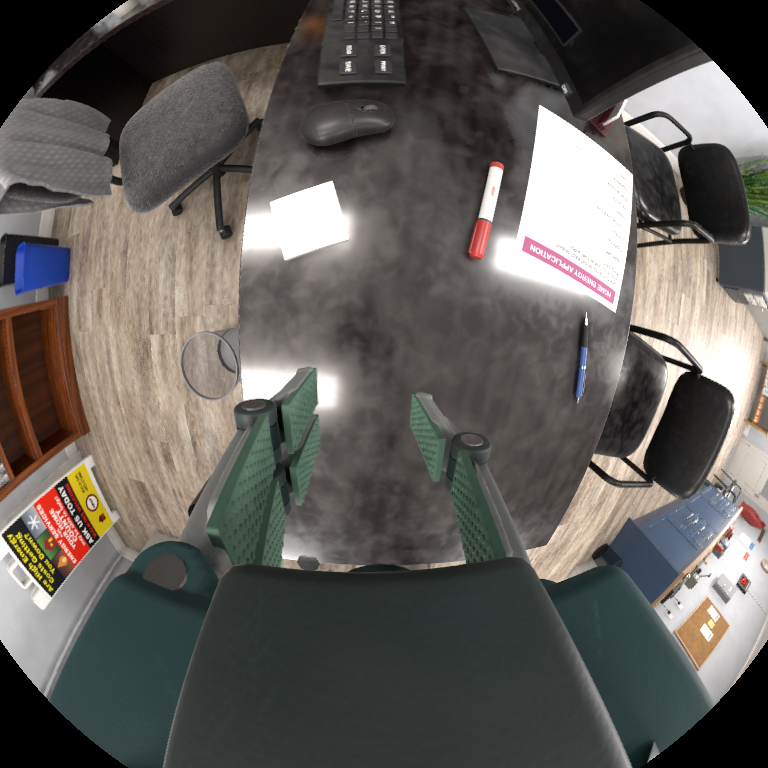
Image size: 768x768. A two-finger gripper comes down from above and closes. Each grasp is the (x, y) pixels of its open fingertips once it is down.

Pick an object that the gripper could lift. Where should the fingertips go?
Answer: [[471, 203], [498, 215]]

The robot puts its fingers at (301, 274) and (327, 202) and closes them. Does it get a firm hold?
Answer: No

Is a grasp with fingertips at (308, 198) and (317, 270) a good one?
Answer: No

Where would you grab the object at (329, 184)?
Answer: [[273, 234], [347, 209]]

